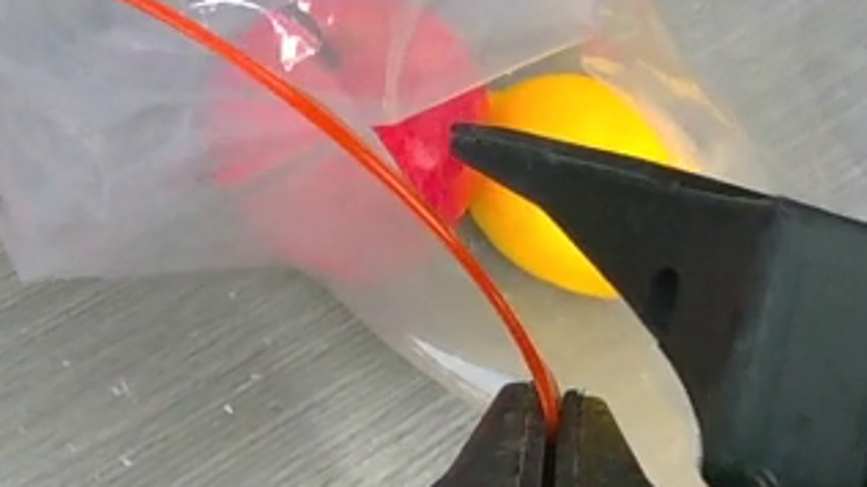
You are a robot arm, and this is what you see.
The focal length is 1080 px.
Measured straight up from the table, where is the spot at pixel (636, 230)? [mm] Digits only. 246
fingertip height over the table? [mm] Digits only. 218
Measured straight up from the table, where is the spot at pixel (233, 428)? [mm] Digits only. 0
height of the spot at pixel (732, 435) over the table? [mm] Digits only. 289
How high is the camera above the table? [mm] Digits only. 361
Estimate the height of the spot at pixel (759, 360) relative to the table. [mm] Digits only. 290
